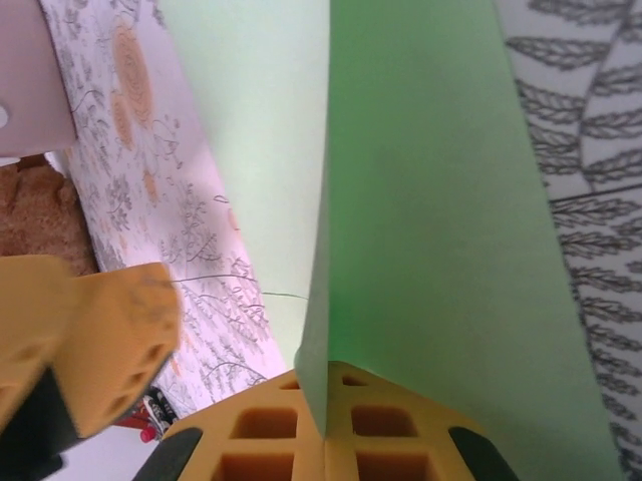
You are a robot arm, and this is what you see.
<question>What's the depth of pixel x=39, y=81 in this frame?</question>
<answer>27.5 centimetres</answer>
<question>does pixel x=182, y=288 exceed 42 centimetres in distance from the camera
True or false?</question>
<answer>false</answer>
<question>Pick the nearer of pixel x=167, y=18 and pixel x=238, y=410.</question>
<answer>pixel x=238, y=410</answer>
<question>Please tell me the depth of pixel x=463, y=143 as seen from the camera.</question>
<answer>6.1 centimetres</answer>
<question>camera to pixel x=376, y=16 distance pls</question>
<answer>6.5 centimetres</answer>
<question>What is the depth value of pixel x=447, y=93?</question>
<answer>6.0 centimetres</answer>
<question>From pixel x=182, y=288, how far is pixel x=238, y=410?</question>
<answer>16.0 centimetres</answer>
